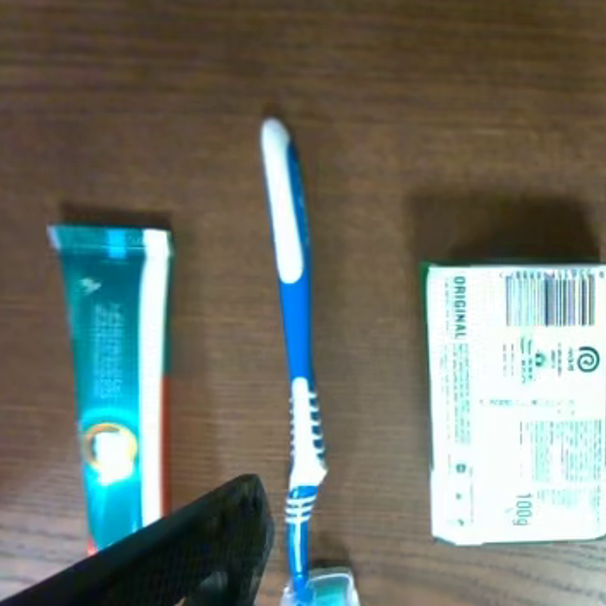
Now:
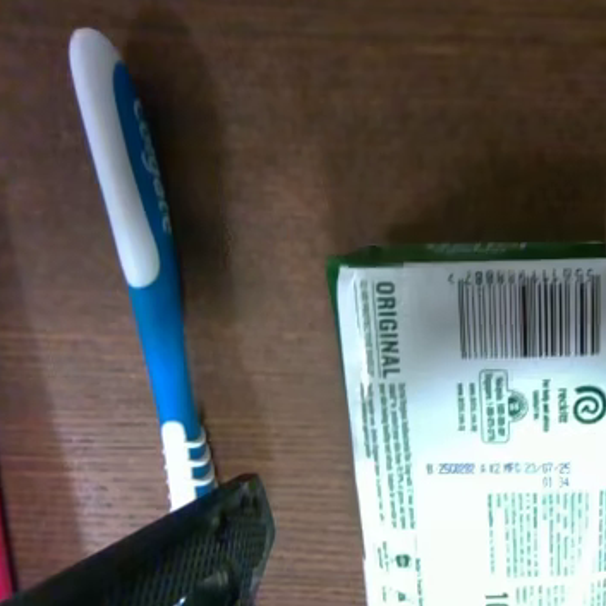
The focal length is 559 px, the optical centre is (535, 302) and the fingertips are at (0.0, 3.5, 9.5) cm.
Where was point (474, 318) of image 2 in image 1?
[515, 300]
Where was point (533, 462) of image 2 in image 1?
[550, 399]
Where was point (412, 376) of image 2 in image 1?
[474, 338]
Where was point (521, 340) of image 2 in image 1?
[544, 315]
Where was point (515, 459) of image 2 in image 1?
[539, 397]
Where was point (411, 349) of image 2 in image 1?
[474, 320]
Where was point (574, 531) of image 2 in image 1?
[577, 448]
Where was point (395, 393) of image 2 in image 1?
[462, 350]
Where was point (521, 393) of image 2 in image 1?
[543, 351]
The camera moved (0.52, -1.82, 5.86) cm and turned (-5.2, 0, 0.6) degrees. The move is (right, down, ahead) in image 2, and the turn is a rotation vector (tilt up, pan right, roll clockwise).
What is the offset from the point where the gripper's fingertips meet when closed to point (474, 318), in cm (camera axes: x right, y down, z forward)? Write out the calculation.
Match in image 1: (515, 300)
Lens distortion: small
Corrected for the turn = (515, 300) rotated by (5.2, 0, -0.6) degrees = (515, 249)
Disparity in y = 249 - 318 = -69 px
Pixels from centre = 249 - 302 = -53 px
Depth = (focal length · move down - pixels from centre · move ahead) / disparity = (559 · (-1.82) - (-53) · 5.86) / (-69) = (-1017.38 - (-310.58)) / (-69) = -706.8 / (-69) = 10.2 cm
Right of the camera = (x - centre x) · depth / focal length = (474 - 535) · 10.2 / 559 = -1.1 cm
Down from the camera = (y - centre y) · depth / focal length = (318 - 302) · 10.2 / 559 = 0.3 cm
Offset = (right, down, depth) - fingertips = (-1.1, 0.3, 10.2) - (0.0, 3.5, 9.5) = (-1.1, -3.2, 0.7) cm
Is that point where the fingertips would close? no
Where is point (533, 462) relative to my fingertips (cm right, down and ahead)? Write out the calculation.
Match in image 1: (550, 399)
Lens distortion: small
Corrected for the turn = (550, 399) rotated by (5.2, 0, -0.6) degrees = (551, 347)
Disparity in y = 347 - 462 = -115 px
Pixels from centre = 347 - 302 = 45 px
Depth = (focal length · move down - pixels from centre · move ahead) / disparity = (559 · (-1.82) - 45 · 5.86) / (-115) = (-1017.38 - 263.7) / (-115) = -1281.08 / (-115) = 11.1 cm
Right of the camera = (x - centre x) · depth / focal length = (533 - 535) · 11.1 / 559 = 0.0 cm
Down from the camera = (y - centre y) · depth / focal length = (462 - 302) · 11.1 / 559 = 3.2 cm
Offset = (right, down, depth) - fingertips = (0.0, 3.2, 11.1) - (0.0, 3.5, 9.5) = (0.0, -0.3, 1.6) cm
Is that point where the fingertips would close? no
